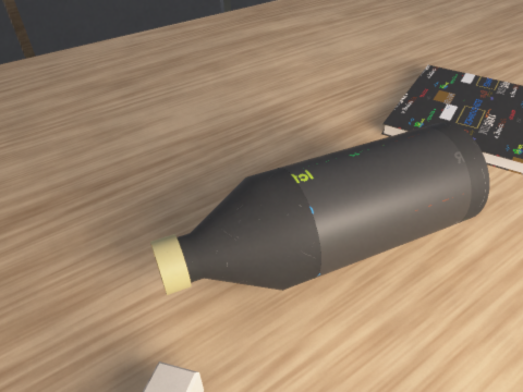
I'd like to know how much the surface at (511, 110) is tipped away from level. roughly 0 degrees
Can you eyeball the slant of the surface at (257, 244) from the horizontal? roughly 57 degrees
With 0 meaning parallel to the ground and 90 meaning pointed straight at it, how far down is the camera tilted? roughly 41 degrees
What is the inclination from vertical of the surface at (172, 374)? roughly 89 degrees
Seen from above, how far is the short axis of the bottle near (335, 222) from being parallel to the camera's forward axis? roughly 23 degrees
